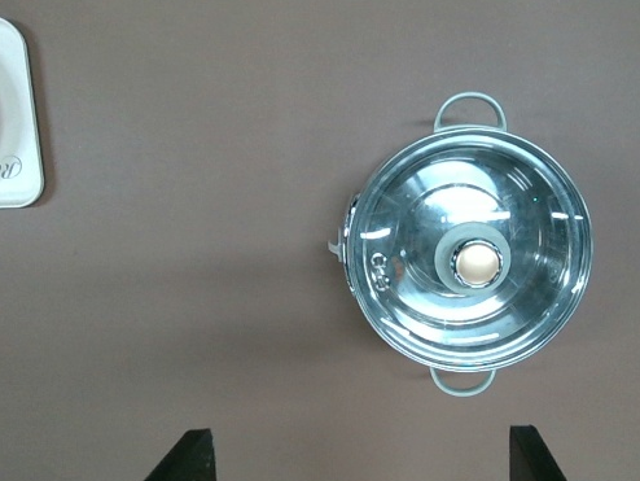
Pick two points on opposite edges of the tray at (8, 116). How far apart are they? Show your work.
Actual size: about 21.5 cm
Edge pixels: (11, 23), (11, 208)
Size in pixels = 208 - 23 = 185 px
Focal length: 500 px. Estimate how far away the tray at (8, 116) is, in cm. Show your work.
Distance = focal length * actual size / size in pixels = 500 * 21.5 / 185 = 58.1 cm
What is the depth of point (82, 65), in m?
0.59
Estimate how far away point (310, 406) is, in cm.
65.2
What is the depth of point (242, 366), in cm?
64.4
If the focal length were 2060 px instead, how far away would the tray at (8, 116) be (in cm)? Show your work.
Distance = focal length * actual size / size in pixels = 2060 * 21.5 / 185 = 239.4 cm
